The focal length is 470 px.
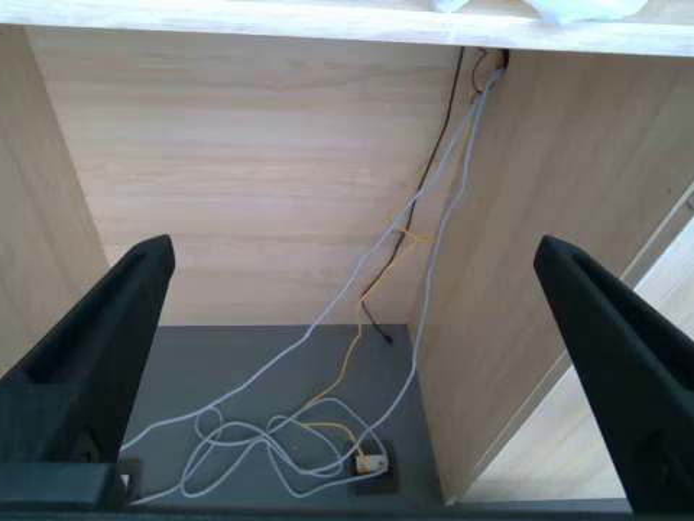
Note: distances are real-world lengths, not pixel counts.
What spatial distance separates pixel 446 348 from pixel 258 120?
58.8 centimetres

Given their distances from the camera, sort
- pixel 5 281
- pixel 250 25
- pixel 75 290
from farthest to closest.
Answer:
pixel 75 290
pixel 5 281
pixel 250 25

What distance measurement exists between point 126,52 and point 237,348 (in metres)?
0.716

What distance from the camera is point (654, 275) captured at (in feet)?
1.659

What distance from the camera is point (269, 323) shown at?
1.278 metres

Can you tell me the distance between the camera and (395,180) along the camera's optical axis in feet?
3.257

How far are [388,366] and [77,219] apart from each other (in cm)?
77.3

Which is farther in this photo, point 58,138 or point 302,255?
point 302,255

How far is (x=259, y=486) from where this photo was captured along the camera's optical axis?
1.020 metres

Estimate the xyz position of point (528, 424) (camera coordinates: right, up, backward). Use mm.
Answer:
(271, -247, -740)

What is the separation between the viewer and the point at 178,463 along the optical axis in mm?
1028

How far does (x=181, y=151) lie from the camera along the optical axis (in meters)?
0.903

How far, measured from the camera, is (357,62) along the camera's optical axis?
82.1 cm

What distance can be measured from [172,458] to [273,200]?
59.2 cm

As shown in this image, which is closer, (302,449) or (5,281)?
(5,281)

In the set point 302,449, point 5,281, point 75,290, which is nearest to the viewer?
point 5,281

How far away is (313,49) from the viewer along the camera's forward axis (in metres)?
0.802

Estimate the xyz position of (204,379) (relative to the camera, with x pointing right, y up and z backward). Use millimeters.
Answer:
(-339, -289, -1153)

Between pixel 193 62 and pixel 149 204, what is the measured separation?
316 mm

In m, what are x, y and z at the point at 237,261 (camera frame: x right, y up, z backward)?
(-0.248, -0.007, -1.112)

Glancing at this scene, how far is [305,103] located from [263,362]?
640 mm

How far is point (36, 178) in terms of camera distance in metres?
0.770

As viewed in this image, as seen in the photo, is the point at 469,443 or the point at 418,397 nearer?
the point at 469,443
